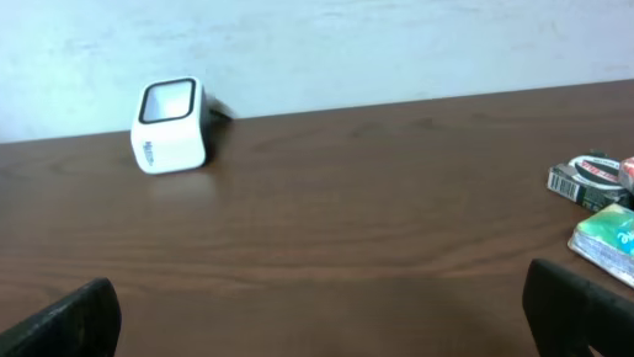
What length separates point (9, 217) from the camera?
47.4cm

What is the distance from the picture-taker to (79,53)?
583 millimetres

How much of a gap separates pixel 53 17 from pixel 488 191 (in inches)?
24.53

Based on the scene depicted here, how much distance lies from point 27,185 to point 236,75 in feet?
1.071

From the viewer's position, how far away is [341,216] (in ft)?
1.316

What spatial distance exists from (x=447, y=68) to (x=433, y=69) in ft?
0.063

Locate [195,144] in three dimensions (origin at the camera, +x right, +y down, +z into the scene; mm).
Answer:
(-151, -42, 493)

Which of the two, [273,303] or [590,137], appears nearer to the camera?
[273,303]

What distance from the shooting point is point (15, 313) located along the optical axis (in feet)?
1.131

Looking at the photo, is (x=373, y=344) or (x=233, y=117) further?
(x=233, y=117)

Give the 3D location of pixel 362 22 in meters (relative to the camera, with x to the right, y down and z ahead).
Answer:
(0.063, -0.216, 0.544)

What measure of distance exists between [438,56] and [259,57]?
0.849ft

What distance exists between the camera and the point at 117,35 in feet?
1.855

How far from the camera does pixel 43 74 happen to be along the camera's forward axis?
1.982 ft

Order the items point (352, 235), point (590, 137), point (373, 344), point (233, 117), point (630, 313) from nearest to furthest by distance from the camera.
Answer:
point (630, 313) → point (373, 344) → point (352, 235) → point (590, 137) → point (233, 117)

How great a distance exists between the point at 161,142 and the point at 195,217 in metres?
0.119

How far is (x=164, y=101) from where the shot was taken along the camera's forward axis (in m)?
0.524

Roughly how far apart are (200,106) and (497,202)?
367mm

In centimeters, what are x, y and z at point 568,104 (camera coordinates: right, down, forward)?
(33.9, -10.1, 53.6)

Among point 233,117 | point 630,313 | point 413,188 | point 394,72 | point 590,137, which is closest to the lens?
point 630,313

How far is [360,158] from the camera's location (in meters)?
0.488

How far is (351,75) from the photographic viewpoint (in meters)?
0.586
